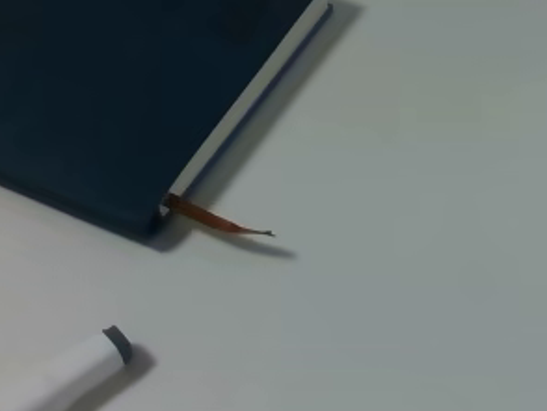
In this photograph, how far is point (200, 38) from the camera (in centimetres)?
49.9

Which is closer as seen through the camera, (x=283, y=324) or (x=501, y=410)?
(x=501, y=410)

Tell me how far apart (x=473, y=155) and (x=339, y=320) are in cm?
10.0

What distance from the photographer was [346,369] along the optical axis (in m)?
0.414

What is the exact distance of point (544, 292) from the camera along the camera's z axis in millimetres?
428

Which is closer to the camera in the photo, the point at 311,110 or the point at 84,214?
the point at 84,214

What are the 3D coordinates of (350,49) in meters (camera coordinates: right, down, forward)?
(0.035, -0.072, 0.518)

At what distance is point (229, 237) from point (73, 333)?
70 millimetres

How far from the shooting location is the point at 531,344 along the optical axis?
414 mm

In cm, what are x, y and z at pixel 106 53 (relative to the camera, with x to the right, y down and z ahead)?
(-7.1, -6.5, 49.7)

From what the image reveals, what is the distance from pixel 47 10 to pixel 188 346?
0.179 m

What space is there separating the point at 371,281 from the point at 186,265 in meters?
0.072

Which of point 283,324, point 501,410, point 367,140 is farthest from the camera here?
point 367,140

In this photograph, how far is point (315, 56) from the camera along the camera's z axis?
0.516 m

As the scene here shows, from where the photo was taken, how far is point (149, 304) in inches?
17.21

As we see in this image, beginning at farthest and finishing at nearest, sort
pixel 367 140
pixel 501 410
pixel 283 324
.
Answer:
pixel 367 140 > pixel 283 324 > pixel 501 410

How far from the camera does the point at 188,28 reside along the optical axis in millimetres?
503

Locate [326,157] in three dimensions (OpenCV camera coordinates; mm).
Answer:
(22, -20, 478)

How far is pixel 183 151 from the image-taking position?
462 millimetres

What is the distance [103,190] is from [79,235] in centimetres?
2.1

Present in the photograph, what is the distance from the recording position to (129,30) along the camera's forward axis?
50.4cm

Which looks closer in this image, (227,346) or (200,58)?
(227,346)

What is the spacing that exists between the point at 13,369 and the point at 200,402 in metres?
0.069
